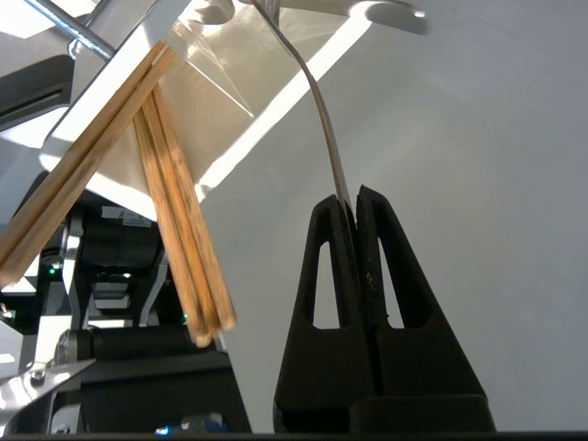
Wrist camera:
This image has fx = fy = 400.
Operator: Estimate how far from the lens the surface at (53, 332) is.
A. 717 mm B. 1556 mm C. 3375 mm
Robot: A
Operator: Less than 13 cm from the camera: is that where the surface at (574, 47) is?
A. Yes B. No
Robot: B
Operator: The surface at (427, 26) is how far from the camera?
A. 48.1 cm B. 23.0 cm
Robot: B
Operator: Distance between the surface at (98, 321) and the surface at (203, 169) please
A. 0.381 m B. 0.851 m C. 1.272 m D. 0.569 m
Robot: D
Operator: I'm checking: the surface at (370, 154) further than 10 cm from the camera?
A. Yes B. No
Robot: A
